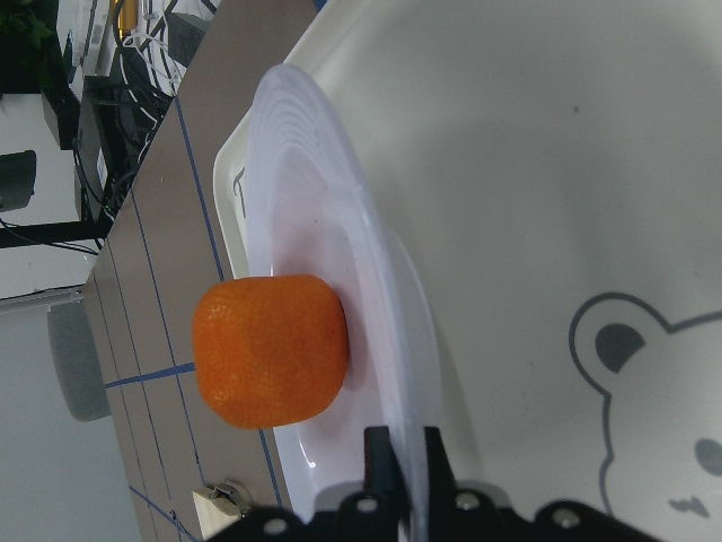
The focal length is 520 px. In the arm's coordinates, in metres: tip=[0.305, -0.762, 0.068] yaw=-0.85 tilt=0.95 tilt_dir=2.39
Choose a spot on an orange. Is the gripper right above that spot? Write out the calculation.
Orange: pixel (269, 333)
Where the gripper would land: (533, 403)
Gap right in the picture ≈ -0.089 m
Gap up in the picture ≈ 0.018 m
Picture right, in the arm's axes = (cos(yaw), sin(yaw)) = (cos(-0.85), sin(-0.85)) = (0.660, -0.751)
Picture up, in the arm's axes = (-sin(yaw), cos(yaw)) = (0.751, 0.660)
Move = gap right · picture right + gap up · picture up = -0.089 · (0.660, -0.751) + 0.018 · (0.751, 0.660) = (-0.045, 0.079) m
Target = tip + move = (0.305, -0.762) + (-0.045, 0.079) = (0.260, -0.683) m
Length of the move = √((-0.045)² + 0.079²) = 0.091 m
Lined up (within 0.02 m)? 0.091 ≥ 0.02, so no
